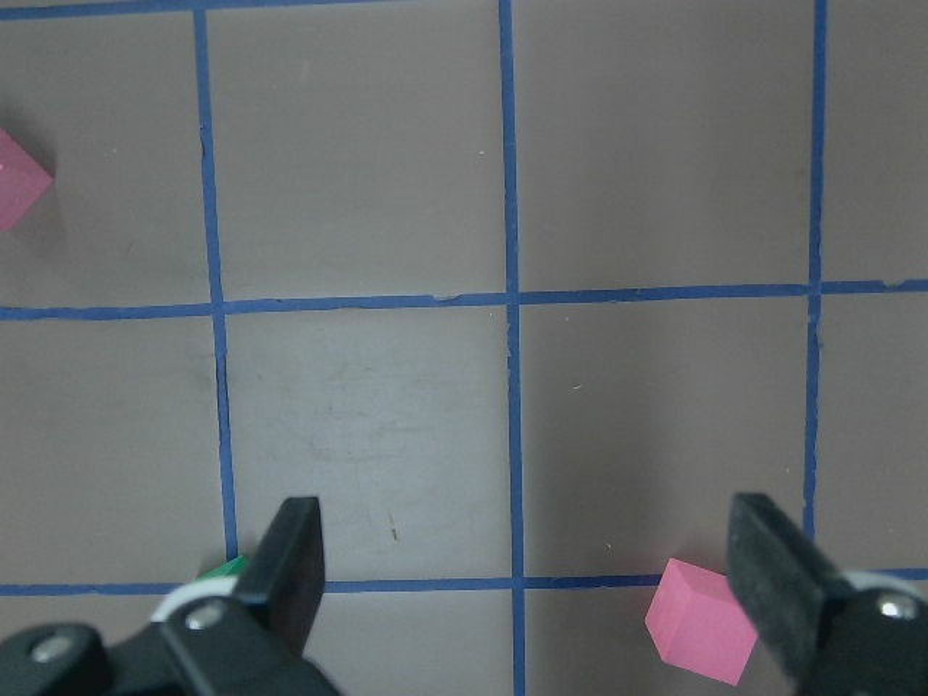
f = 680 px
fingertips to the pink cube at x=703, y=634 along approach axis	30.3 centimeters
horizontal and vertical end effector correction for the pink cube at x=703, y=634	15.1 centimeters to the right, then 24.2 centimeters down
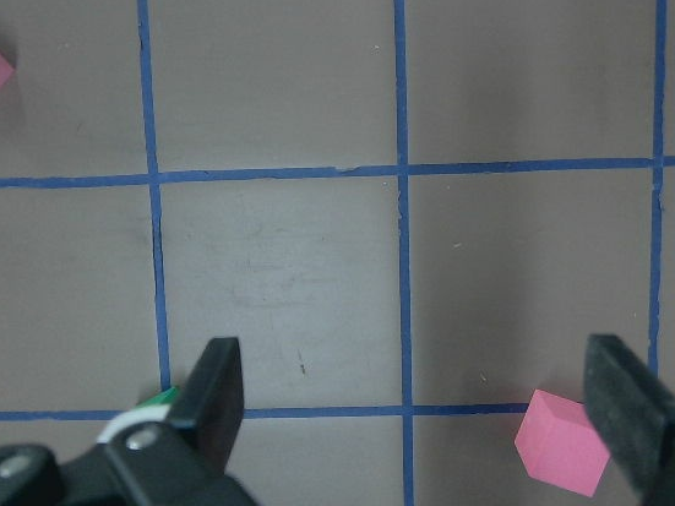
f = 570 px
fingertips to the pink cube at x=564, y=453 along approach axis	30.3 centimeters
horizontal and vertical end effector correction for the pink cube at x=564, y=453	15.1 centimeters to the right, then 24.2 centimeters down
